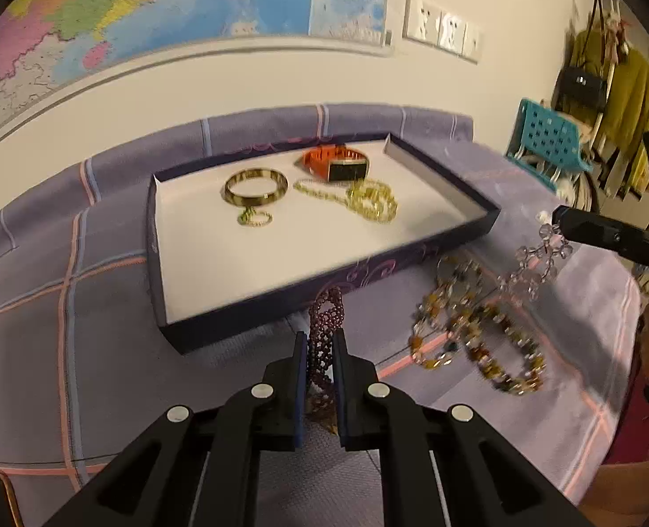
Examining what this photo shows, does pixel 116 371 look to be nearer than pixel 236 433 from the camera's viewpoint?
No

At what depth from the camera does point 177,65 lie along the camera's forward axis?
230 mm

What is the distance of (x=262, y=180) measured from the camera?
0.266 meters

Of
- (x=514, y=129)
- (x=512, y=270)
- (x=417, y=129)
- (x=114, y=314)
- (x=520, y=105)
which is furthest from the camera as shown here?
(x=514, y=129)

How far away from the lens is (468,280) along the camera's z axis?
0.197 meters

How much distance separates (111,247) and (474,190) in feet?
1.177

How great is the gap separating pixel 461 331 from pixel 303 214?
15.8 centimetres

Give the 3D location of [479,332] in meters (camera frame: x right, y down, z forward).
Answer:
(0.109, 0.047, 0.163)

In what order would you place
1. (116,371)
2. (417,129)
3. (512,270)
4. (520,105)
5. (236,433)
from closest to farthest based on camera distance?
(236,433) → (116,371) → (512,270) → (417,129) → (520,105)

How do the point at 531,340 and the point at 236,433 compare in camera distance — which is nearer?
the point at 236,433

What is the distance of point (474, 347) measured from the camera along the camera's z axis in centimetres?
15.6

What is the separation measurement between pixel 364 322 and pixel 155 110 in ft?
1.129

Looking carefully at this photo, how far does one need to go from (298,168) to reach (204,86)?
6.91 inches

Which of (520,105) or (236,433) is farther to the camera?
(520,105)

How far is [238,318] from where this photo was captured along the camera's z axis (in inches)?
5.48

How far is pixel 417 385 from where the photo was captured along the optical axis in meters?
0.138

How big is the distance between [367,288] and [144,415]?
6.41 inches

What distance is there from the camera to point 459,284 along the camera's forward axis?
7.64 inches

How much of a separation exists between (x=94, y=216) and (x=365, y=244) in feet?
0.908

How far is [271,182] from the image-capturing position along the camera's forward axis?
0.264m

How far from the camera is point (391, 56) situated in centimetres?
35.4

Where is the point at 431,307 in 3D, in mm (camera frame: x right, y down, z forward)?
(74, 30, 176)

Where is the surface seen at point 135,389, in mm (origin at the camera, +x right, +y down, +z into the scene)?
(-108, 72, 115)
